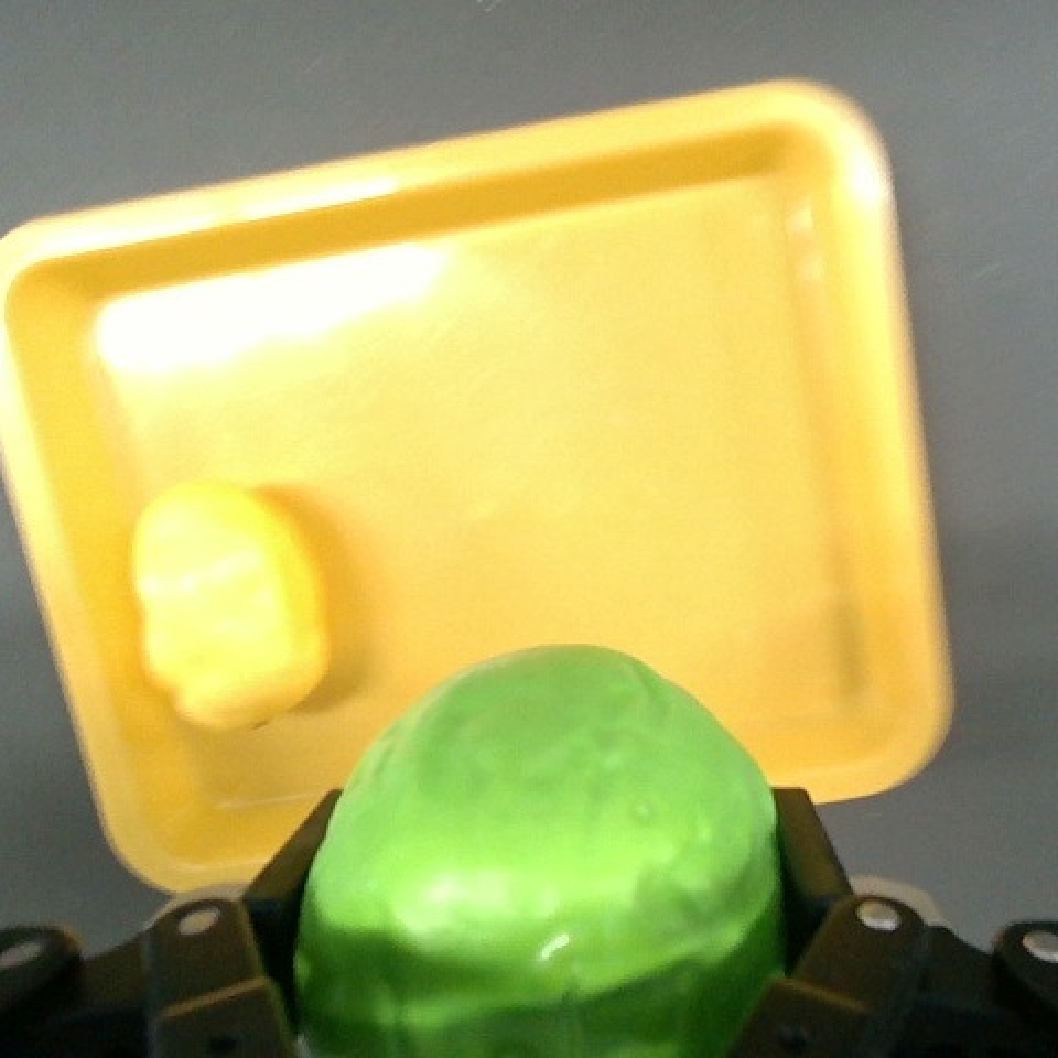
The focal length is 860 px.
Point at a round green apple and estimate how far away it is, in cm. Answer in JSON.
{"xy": [547, 851], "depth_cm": 11.0}
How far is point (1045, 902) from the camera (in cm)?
36.8
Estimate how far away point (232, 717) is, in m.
0.294
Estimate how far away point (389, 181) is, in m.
0.297
